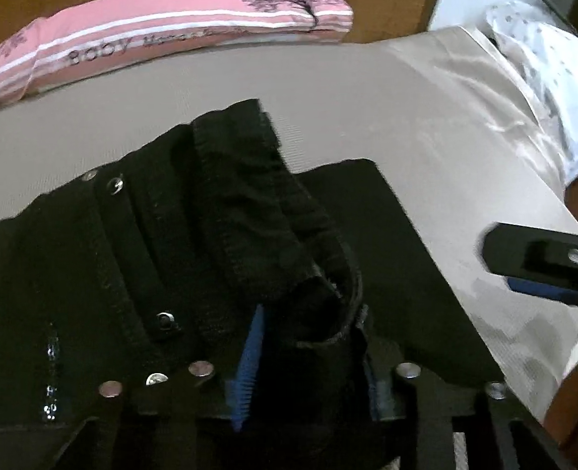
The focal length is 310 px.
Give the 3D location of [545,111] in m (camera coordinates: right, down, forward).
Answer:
(0.705, -0.340, 0.564)

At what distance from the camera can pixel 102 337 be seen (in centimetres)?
13.7

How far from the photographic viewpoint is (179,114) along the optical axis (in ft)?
0.957

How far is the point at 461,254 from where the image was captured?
0.228m

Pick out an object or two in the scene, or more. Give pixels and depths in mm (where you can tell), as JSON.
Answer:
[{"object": "white dotted cloth", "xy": [559, 74]}, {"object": "shiny beige pillow", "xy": [490, 84], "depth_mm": 604}, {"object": "pink striped pillow", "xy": [143, 39], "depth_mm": 334}, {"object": "pants", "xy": [222, 233], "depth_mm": 132}]

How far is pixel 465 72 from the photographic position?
0.617 meters

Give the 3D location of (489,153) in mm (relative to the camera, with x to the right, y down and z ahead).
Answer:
(275, -112, 343)

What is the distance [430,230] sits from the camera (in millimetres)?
240

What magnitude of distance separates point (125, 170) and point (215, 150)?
56 millimetres

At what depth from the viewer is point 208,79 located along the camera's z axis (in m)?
0.346

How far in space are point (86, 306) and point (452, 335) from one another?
0.219 meters

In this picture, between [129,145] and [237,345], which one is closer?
[237,345]

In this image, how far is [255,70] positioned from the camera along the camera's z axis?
1.235 feet

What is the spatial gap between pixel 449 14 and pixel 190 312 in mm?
1013

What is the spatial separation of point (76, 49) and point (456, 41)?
0.900 meters

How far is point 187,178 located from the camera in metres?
0.145

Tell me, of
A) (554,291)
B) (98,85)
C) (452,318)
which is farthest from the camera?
(98,85)

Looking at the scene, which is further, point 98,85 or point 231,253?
point 98,85
